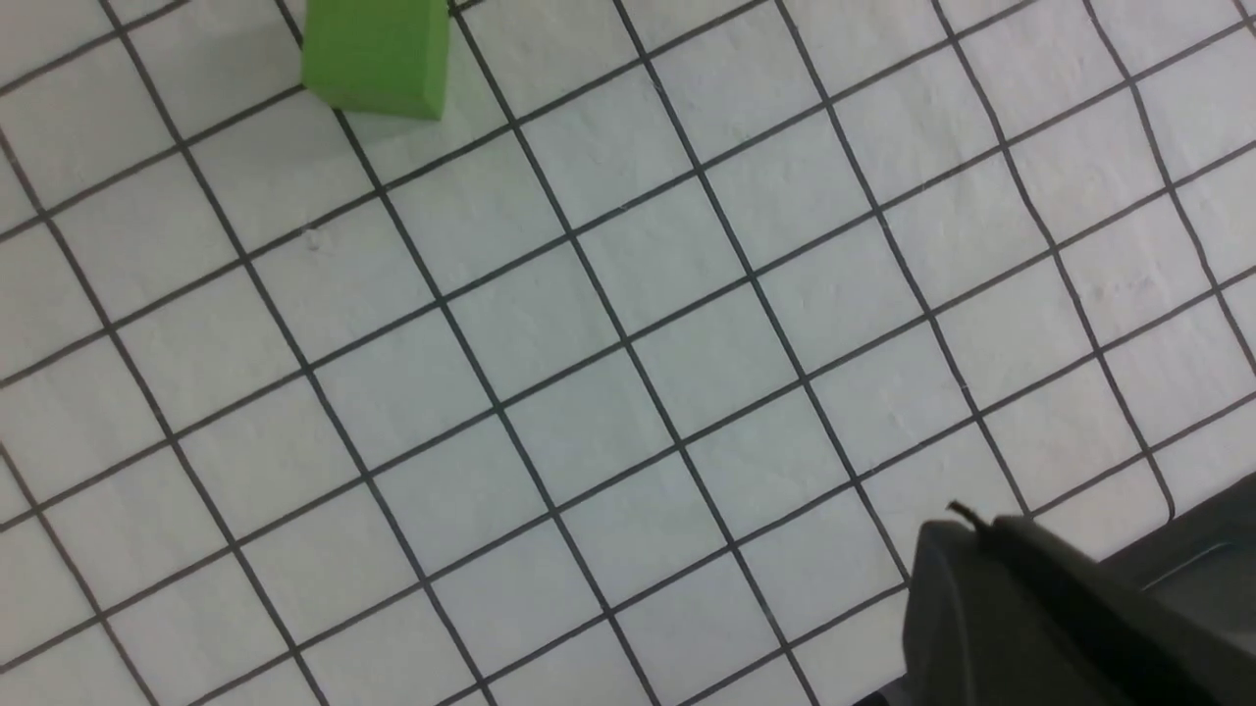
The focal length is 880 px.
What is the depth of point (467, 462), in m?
0.291
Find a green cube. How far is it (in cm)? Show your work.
Location: (377, 40)
Opposite edges: (303, 50), (445, 60)
Apparent size = sqrt((445 - 303)^2 + (60 - 50)^2) = 142 px
True size ≈ 4.0 cm
Depth = focal length * true size / apparent size = 880 * 4.0 / 142 = 24.8 cm
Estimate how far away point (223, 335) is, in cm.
28.4
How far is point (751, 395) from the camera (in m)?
0.298
